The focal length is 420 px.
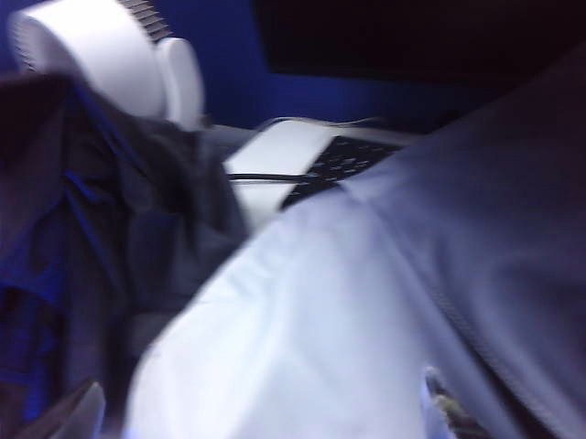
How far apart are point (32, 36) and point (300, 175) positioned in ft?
1.306

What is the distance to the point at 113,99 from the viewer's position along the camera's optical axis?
1.742 ft

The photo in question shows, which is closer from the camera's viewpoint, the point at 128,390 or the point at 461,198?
the point at 461,198

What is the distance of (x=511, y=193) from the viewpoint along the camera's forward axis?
24.4cm

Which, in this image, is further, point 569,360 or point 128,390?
point 128,390

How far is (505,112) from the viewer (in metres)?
0.292

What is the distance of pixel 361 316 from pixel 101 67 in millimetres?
461

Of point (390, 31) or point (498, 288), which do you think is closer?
point (498, 288)

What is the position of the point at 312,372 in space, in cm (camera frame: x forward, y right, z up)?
(25.5, 0.9, -9.4)

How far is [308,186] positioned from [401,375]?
1.142 feet

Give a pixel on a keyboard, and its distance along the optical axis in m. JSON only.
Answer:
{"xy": [343, 160], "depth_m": 0.560}

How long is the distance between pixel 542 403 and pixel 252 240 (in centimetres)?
23.5

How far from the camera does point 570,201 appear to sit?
219 mm

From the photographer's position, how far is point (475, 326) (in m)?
0.215

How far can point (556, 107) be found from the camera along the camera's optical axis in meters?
0.264

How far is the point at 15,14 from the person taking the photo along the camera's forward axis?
1.928 ft

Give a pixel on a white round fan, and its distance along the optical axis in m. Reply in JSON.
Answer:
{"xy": [102, 47], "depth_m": 0.531}

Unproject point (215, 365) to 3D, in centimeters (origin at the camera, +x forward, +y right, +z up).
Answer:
(27.6, -5.5, -9.7)

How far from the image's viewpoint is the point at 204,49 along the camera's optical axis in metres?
0.728
